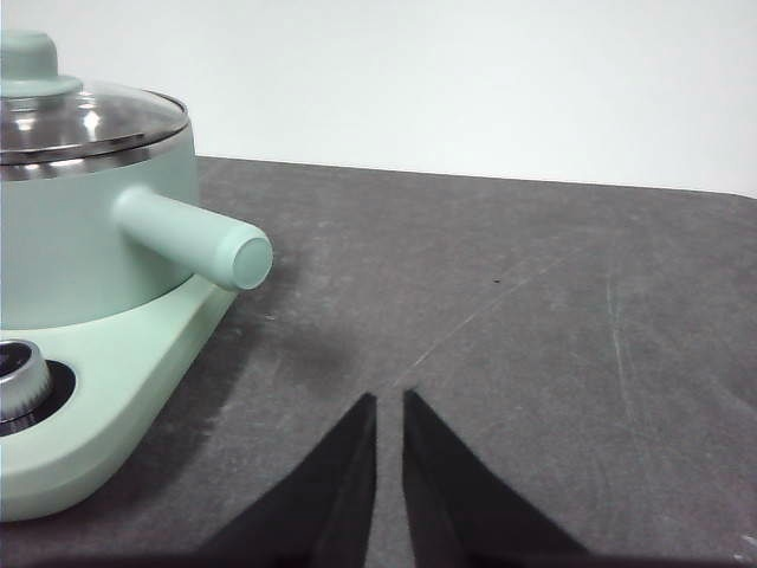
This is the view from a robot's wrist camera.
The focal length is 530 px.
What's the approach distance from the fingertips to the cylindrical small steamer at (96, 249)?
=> About 15.2 centimeters, forward only.
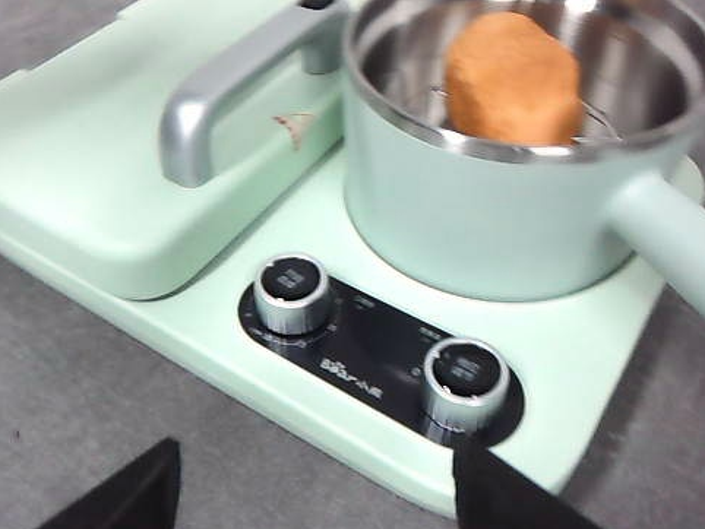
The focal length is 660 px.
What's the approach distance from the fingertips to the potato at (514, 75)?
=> About 18.8 centimeters, forward only.
